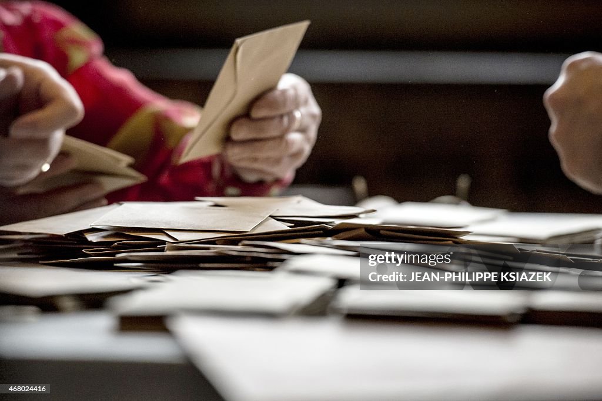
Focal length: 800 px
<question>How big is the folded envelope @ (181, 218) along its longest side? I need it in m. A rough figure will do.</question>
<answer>The overall length of the folded envelope @ (181, 218) works out to 0.12 metres.</answer>
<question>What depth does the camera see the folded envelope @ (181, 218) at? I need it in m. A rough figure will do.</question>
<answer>Along the camera's viewing axis, the folded envelope @ (181, 218) is 0.53 metres out.</answer>
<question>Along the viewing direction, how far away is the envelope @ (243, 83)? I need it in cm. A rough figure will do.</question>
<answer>Seen from the camera, the envelope @ (243, 83) lies at a depth of 62 centimetres.</answer>
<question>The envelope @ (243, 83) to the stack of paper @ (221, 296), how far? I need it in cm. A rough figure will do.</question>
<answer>In the real scene, the envelope @ (243, 83) and the stack of paper @ (221, 296) are separated by 25 centimetres, point to point.</answer>
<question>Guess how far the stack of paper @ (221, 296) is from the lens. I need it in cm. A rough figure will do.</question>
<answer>The stack of paper @ (221, 296) lies at roughly 42 centimetres from the camera.</answer>
